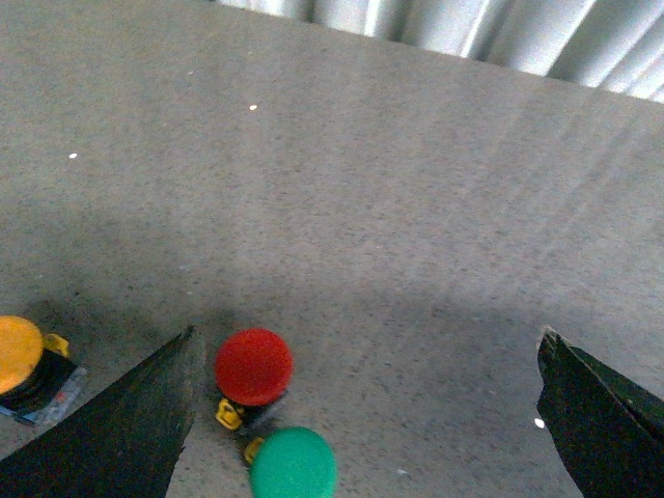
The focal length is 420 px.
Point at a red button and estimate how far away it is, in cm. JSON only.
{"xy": [253, 365], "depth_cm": 19.6}
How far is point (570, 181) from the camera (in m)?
0.444
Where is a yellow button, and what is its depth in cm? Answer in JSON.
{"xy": [20, 353], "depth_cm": 18.3}
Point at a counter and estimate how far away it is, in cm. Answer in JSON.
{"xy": [416, 187], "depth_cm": 39.3}
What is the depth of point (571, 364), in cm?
8.7
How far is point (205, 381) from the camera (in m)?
0.255
